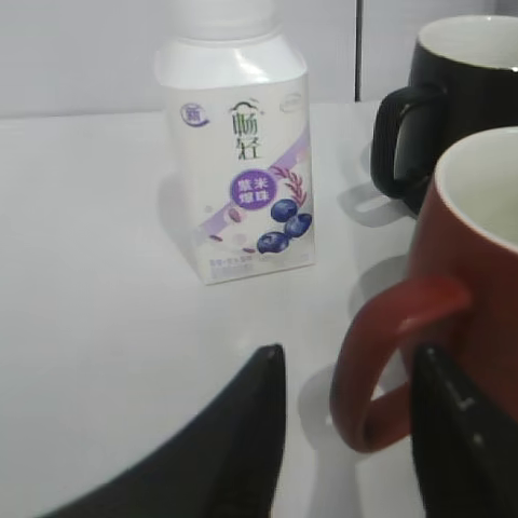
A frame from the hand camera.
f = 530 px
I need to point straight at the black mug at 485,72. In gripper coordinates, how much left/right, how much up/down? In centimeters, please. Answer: 6.0 centimeters right, 6.1 centimeters up
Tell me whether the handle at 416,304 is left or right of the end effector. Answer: Right
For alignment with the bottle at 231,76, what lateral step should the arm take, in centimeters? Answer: 4.1 centimeters left
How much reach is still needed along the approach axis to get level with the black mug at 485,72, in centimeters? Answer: 14.1 centimeters
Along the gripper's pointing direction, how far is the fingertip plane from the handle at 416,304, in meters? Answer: 0.026 meters
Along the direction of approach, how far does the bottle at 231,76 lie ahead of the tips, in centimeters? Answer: 10.2 centimeters
